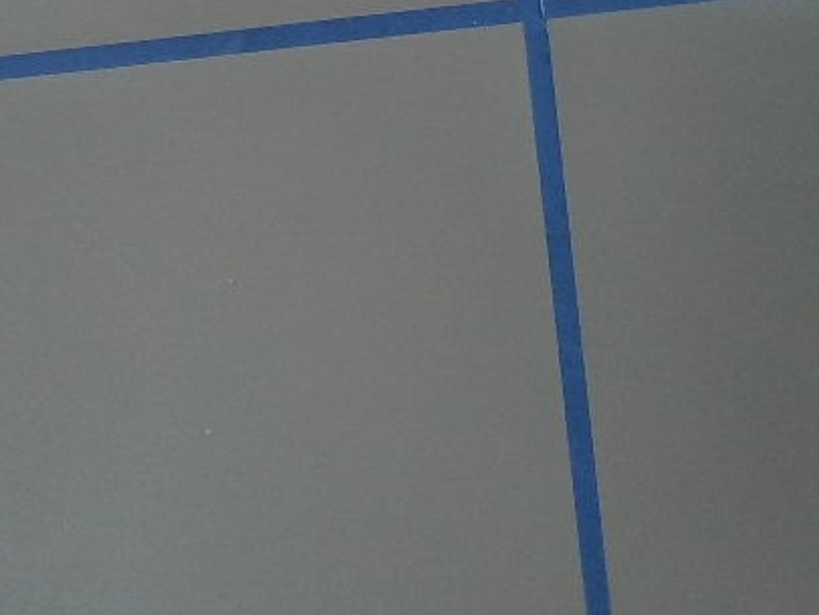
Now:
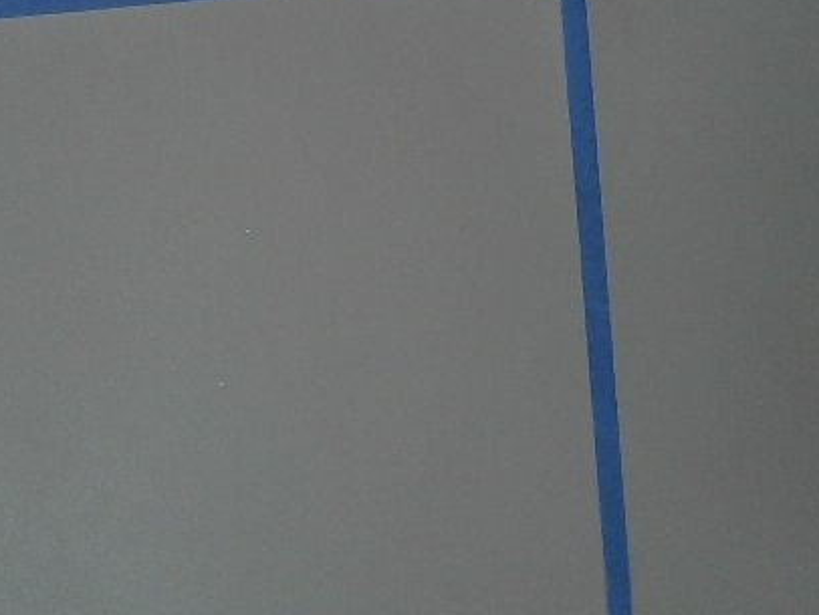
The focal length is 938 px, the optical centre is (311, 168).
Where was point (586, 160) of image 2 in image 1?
[555, 206]
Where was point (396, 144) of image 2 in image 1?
[373, 194]
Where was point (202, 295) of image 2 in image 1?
[188, 345]
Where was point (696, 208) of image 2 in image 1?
[663, 251]
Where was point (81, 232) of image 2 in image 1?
[70, 286]
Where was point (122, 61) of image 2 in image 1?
[107, 120]
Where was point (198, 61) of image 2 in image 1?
[181, 118]
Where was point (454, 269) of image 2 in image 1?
[432, 314]
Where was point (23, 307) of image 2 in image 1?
[13, 360]
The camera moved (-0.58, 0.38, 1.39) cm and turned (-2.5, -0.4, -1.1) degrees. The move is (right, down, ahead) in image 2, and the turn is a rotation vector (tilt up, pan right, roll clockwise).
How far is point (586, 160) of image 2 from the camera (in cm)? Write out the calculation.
Same point in image 1: (555, 206)
Lens distortion: small
Corrected for the turn = (555, 206) rotated by (2.5, 0.4, 1.1) degrees = (561, 170)
Parallax in x = 561 - 586 = -25 px
Pixels from centre = 561 - 311 = 250 px
Depth = (focal length × move right - pixels from centre × move ahead) / parallax = (938 × (-0.58) - 250 × 1.39) / (-25) = (-544.04 - 347.5) / (-25) = -891.54 / (-25) = 35.7 cm
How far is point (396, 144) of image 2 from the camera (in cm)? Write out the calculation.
Same point in image 1: (373, 194)
Lens distortion: small
Corrected for the turn = (373, 194) rotated by (2.5, 0.4, 1.1) degrees = (379, 154)
Parallax in x = 379 - 396 = -17 px
Pixels from centre = 379 - 311 = 68 px
Depth = (focal length × move right - pixels from centre × move ahead) / parallax = (938 × (-0.58) - 68 × 1.39) / (-17) = (-544.04 - 94.52) / (-17) = -638.56 / (-17) = 37.6 cm
